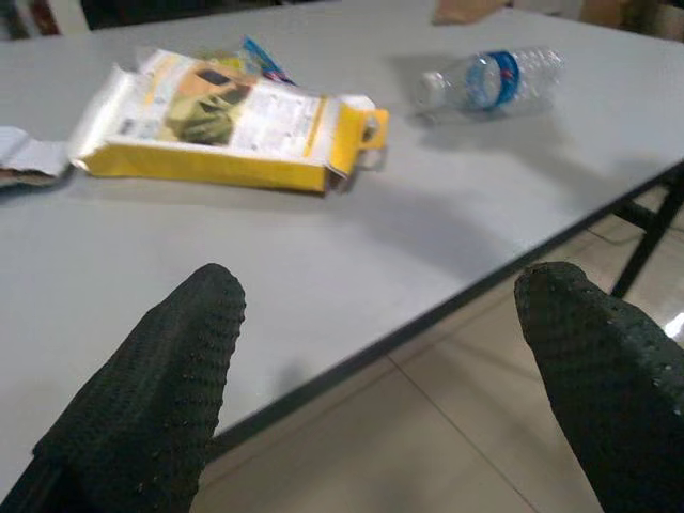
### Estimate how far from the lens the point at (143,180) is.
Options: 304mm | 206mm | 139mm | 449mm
304mm

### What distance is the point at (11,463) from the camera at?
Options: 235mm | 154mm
154mm

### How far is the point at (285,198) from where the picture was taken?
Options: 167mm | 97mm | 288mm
288mm

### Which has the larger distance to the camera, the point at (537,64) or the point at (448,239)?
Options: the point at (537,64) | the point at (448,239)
the point at (537,64)

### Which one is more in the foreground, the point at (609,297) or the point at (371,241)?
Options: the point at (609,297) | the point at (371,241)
the point at (609,297)

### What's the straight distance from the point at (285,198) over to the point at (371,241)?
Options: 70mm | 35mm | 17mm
70mm

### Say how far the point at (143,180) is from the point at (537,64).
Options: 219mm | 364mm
364mm

